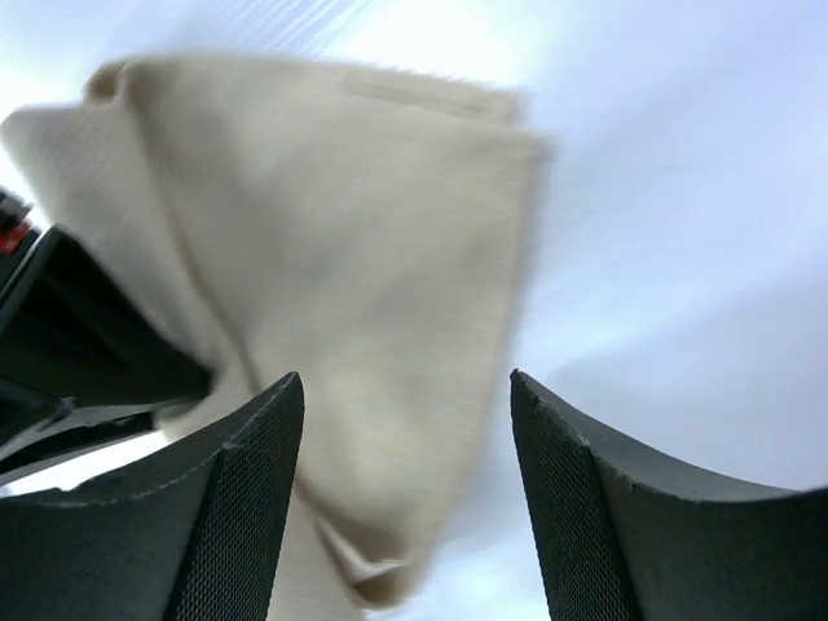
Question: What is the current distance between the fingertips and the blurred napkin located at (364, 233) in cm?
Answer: Roughly 6.5 cm

